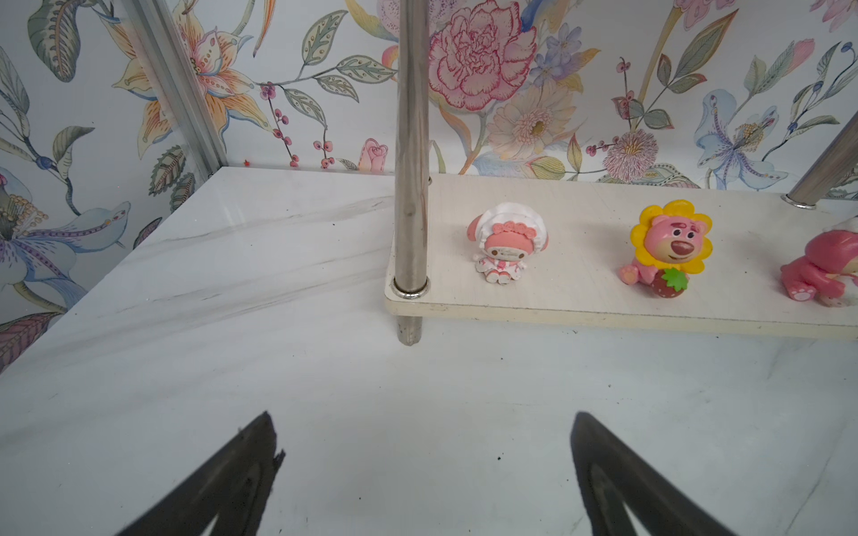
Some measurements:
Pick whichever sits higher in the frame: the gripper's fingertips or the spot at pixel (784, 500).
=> the gripper's fingertips
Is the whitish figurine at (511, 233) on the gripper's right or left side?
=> right
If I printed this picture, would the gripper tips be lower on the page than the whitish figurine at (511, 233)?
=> yes
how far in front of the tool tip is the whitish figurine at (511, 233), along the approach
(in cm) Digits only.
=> 13.5
